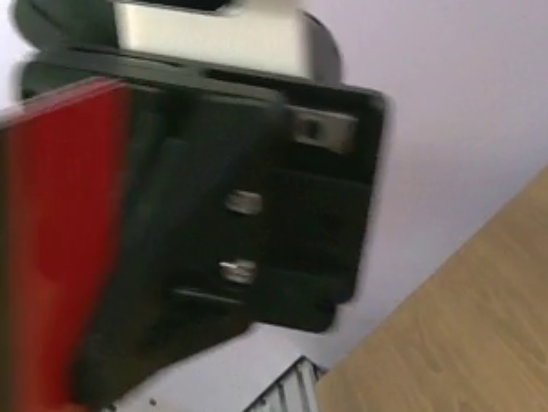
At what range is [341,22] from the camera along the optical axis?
0.727m

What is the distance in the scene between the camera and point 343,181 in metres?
0.195

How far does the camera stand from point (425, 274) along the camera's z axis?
0.802 metres

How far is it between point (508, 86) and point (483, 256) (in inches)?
7.43

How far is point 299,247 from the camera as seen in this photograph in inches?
7.90

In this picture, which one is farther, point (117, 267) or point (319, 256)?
point (319, 256)

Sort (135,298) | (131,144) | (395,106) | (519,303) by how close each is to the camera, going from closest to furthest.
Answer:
(135,298)
(131,144)
(519,303)
(395,106)

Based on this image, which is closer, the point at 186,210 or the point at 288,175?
the point at 186,210

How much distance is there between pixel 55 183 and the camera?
0.392ft

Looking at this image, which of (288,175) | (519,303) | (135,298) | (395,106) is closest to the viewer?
(135,298)

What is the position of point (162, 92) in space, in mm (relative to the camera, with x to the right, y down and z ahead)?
(-27, -28, 180)

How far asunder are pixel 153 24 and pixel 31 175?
0.095 meters

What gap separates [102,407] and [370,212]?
0.092 metres

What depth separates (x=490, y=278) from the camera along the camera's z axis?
2.148ft

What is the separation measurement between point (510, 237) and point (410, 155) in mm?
145

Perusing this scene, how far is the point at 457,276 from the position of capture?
70.6cm

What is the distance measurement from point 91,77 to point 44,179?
0.076 m

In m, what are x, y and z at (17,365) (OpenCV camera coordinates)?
(-0.041, 0.026, 0.113)

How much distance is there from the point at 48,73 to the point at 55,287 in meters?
0.083

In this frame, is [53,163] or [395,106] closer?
[53,163]

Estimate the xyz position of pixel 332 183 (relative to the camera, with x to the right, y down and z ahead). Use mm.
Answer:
(16, -6, 195)

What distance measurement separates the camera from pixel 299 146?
7.72 inches

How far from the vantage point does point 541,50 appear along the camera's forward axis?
74.6cm
